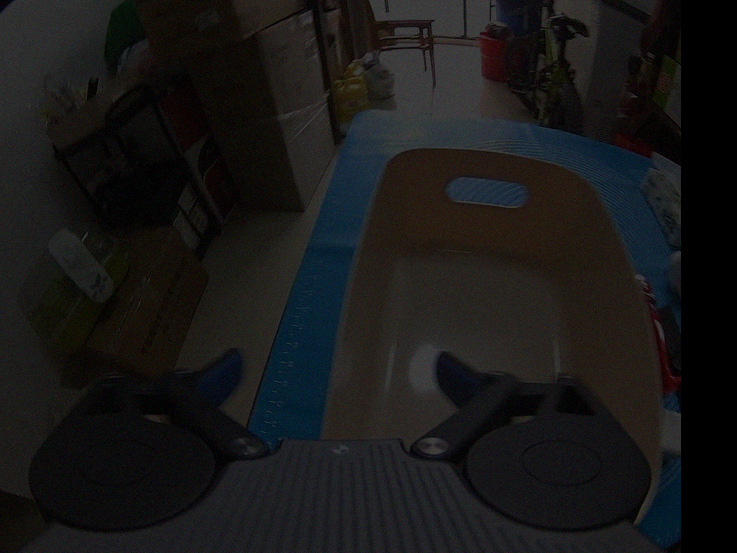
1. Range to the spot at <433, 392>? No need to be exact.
Somewhere near 25 centimetres.
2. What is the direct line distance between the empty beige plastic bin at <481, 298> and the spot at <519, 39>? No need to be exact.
Looks like 151 centimetres.
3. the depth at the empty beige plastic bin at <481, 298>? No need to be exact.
I'd say 29 centimetres.
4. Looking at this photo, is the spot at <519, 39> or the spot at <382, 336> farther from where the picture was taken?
That's the spot at <519, 39>.
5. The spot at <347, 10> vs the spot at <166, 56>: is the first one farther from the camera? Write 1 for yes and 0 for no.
1
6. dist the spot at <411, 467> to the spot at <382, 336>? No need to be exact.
Around 23 centimetres.
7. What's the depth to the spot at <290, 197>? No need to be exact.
Estimated at 103 centimetres.
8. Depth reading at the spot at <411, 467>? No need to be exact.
Roughly 5 centimetres.
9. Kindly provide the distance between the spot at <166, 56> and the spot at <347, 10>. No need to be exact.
My estimate is 126 centimetres.
